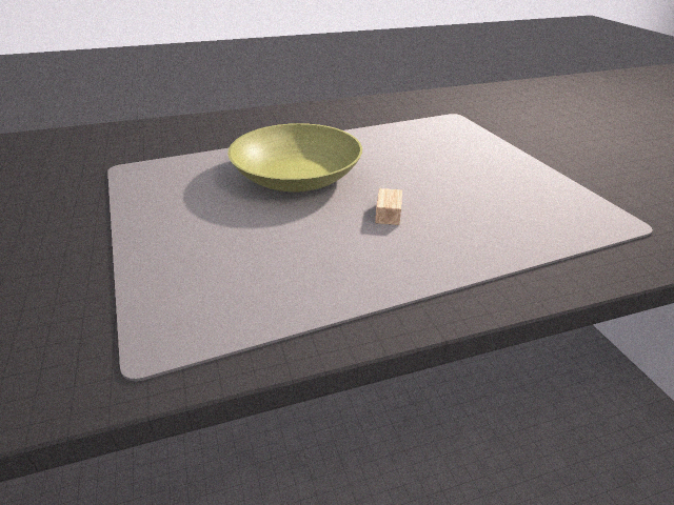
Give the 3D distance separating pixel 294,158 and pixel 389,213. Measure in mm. 186
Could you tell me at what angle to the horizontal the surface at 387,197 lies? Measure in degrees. 0
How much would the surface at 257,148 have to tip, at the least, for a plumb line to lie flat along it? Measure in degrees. 44
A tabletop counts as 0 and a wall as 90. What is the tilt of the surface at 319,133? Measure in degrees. 58
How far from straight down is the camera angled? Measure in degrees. 54
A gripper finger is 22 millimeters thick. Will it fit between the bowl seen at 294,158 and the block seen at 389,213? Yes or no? Yes
